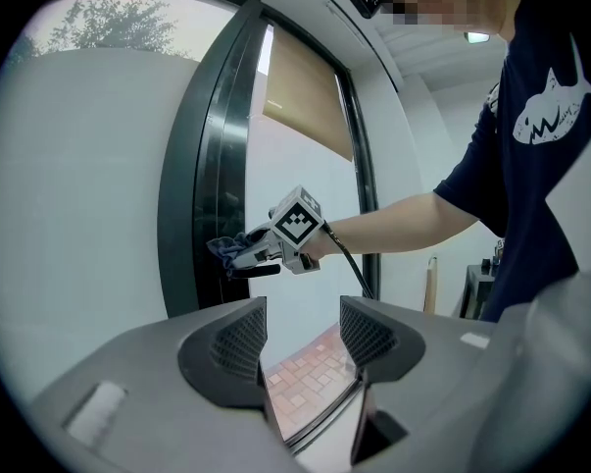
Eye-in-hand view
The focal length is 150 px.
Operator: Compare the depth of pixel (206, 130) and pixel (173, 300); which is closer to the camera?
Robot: Pixel (173, 300).
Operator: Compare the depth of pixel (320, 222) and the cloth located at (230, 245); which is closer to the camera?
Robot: Pixel (320, 222).
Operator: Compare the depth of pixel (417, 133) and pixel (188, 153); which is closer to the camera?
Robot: Pixel (188, 153).
